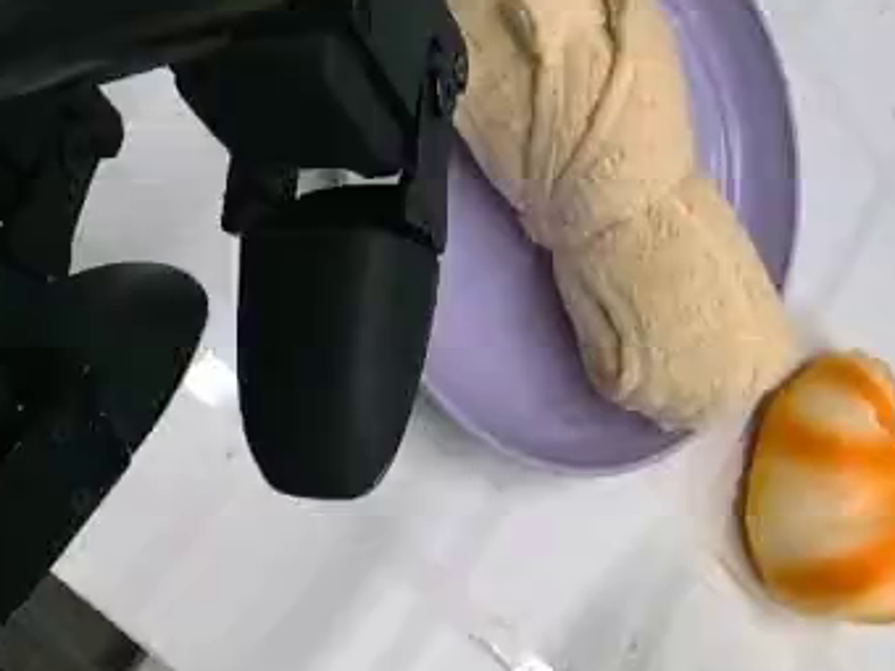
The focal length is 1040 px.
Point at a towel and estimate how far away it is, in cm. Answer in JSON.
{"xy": [572, 111], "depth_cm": 29.2}
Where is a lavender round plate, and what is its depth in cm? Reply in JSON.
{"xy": [501, 369], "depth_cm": 33.0}
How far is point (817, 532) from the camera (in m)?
0.375
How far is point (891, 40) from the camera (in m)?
0.455
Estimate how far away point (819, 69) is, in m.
0.429
